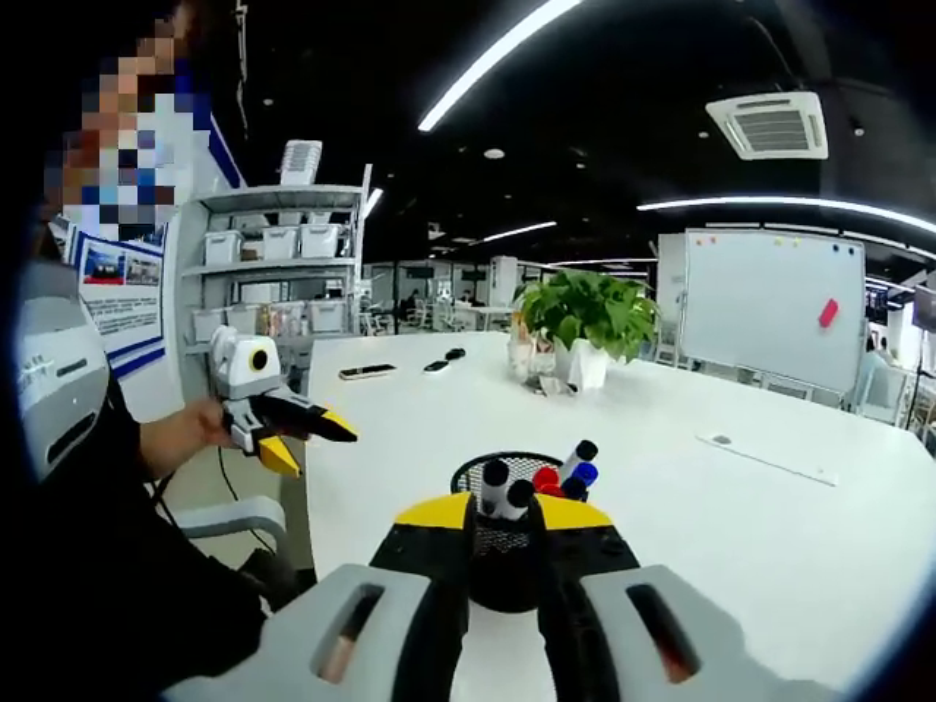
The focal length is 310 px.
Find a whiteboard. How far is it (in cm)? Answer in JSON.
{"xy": [736, 262], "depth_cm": 95.2}
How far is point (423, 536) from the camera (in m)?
0.066
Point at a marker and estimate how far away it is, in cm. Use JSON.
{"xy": [495, 474], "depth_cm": 15.3}
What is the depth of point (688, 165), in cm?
235.4
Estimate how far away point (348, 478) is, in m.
0.333
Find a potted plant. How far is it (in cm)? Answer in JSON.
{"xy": [595, 318], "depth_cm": 66.0}
